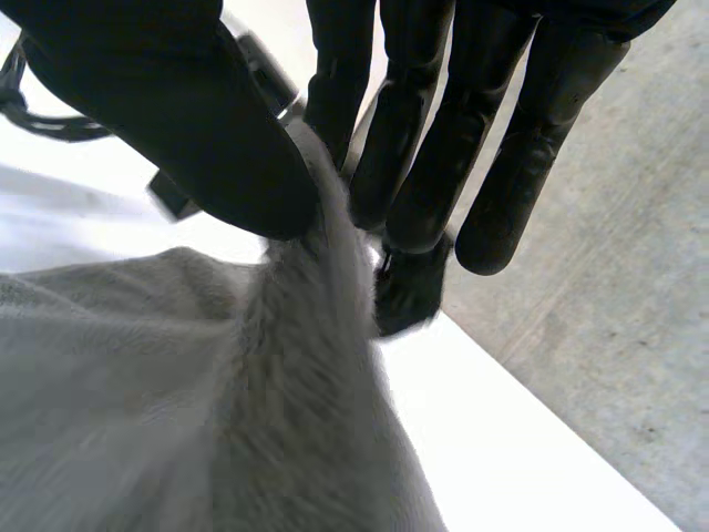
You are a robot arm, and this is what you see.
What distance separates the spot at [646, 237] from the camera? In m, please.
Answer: Approximately 0.631 m.
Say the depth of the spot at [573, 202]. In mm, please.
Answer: Approximately 701 mm.
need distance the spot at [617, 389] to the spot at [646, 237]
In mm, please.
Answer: Approximately 226 mm.
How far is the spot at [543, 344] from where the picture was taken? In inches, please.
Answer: Approximately 27.9 in.
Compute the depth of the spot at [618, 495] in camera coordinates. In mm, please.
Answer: Approximately 556 mm.
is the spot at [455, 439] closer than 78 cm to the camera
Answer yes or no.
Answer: Yes.
